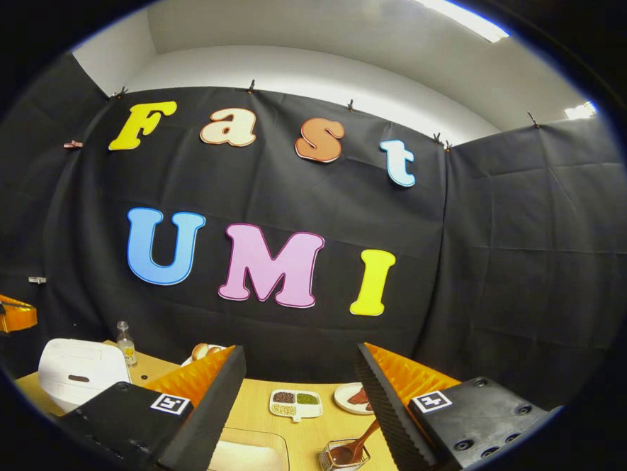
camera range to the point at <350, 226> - 90.6 centimetres
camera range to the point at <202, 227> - 77.7 centimetres
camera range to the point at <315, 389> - 62.0 centimetres
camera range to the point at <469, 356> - 67.1 centimetres
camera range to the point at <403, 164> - 100.5 centimetres
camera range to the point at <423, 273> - 96.2 centimetres
